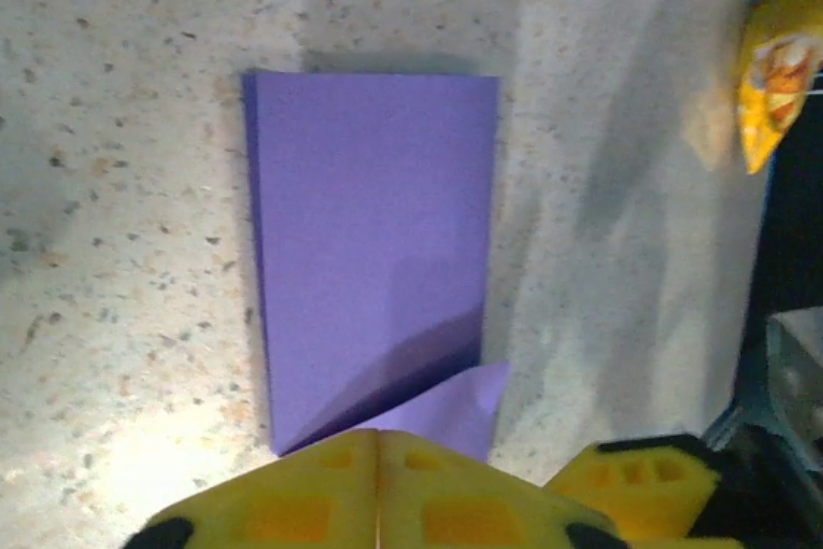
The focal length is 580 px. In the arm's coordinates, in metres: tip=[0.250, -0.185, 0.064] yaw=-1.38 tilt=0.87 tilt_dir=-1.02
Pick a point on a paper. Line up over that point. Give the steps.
Paper: pixel (371, 167)
Spot straight below the gripper: (192, 366)
Offset right in the picture ≈ 0.054 m
Offset up in the picture ≈ 0.044 m
Picture right, in the arm's axes = (cos(yaw), sin(yaw)) = (cos(-1.38), sin(-1.38)) = (0.190, -0.982)
Picture up, in the arm's axes = (-sin(yaw), cos(yaw)) = (0.982, 0.190)
Move = offset right × picture right + offset up × picture up = 0.054 × (0.190, -0.982) + 0.044 × (0.982, 0.190) = (0.053, -0.045) m
Goal = tip + move = (0.250, -0.185) + (0.053, -0.045) = (0.303, -0.230) m
Distance to move = √(0.053² + (-0.045)²) = 0.070 m
Lined up before moving (within 0.02 m)? 0.070 ≥ 0.02, so no
